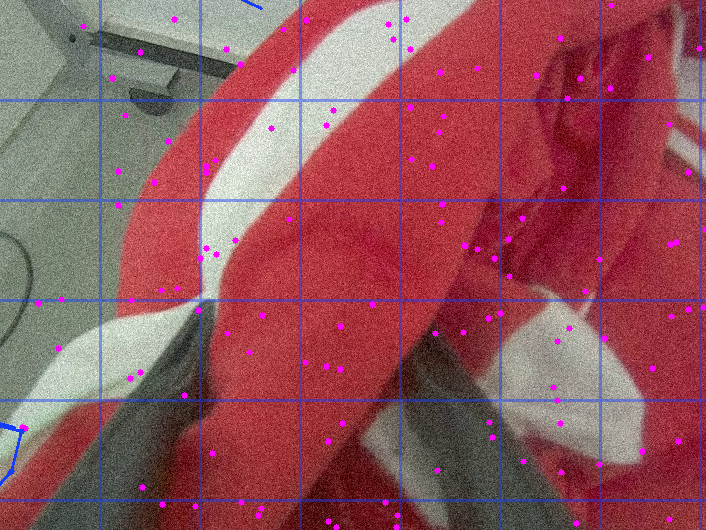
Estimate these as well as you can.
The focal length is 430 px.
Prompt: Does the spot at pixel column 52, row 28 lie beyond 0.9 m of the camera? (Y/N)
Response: N

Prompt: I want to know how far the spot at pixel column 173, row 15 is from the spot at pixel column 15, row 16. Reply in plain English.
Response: The spot at pixel column 173, row 15 and the spot at pixel column 15, row 16 are 0.252 m apart.

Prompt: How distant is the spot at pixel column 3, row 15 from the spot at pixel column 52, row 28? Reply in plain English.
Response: distance from the spot at pixel column 52, row 28 to the spot at pixel column 3, row 15 is roughly 0.073 m

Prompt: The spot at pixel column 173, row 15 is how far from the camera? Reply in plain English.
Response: The camera sees the spot at pixel column 173, row 15 at a depth of 0.528 m.

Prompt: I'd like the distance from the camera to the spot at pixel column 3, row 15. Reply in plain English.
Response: The distance between the camera and the spot at pixel column 3, row 15 comes out to 0.539 m.

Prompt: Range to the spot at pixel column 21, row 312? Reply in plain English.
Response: The range from the camera to the spot at pixel column 21, row 312 is 0.490 m.

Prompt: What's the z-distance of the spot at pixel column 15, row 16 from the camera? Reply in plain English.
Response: The z-distance from the camera to the spot at pixel column 15, row 16 is 0.556 m.

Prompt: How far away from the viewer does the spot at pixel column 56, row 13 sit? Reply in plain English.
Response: From where the picture was taken, the spot at pixel column 56, row 13 is about 0.581 m away.

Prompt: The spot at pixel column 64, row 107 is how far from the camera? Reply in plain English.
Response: The image puts the spot at pixel column 64, row 107 at a depth of 0.523 m.

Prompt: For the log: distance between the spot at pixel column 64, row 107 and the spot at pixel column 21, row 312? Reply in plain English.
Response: Straight-line distance, the spot at pixel column 64, row 107 to the spot at pixel column 21, row 312: 0.273 m.

